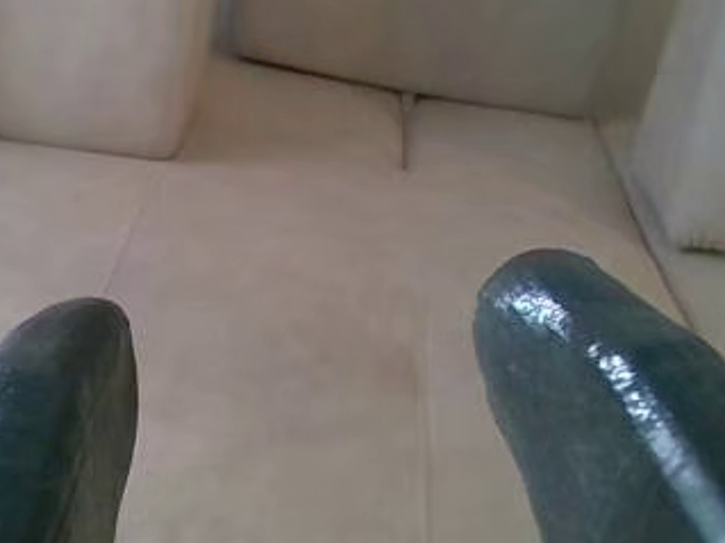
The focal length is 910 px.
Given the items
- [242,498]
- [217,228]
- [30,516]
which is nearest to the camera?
[30,516]

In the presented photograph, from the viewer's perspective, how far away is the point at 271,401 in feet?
2.32

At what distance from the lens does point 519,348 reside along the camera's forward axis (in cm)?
9.6

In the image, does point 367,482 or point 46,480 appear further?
point 367,482

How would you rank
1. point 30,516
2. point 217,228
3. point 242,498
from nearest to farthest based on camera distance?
point 30,516 → point 242,498 → point 217,228

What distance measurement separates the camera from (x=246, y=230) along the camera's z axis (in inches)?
35.10

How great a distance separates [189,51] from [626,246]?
519 millimetres

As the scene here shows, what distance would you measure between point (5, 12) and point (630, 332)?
0.95m

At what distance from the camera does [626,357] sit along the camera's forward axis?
7.9cm

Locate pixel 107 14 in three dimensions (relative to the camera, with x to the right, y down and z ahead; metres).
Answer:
(-0.263, -0.266, 0.920)

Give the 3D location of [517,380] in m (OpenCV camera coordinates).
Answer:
(0.015, 0.011, 0.097)

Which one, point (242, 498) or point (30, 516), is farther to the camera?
point (242, 498)

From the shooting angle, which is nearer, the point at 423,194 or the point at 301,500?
the point at 301,500

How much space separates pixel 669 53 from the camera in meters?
1.13

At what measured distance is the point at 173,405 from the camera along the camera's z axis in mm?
681

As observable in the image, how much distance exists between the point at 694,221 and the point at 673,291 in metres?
0.09

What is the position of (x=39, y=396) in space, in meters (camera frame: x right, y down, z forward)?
(-0.025, 0.010, 0.070)

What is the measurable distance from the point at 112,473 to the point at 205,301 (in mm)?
719

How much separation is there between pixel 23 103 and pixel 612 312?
0.95 meters

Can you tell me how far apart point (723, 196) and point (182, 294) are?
0.59 meters

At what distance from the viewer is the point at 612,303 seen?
0.09 m

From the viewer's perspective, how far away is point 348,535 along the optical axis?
621 millimetres

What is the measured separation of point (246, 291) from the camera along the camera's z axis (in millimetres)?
815
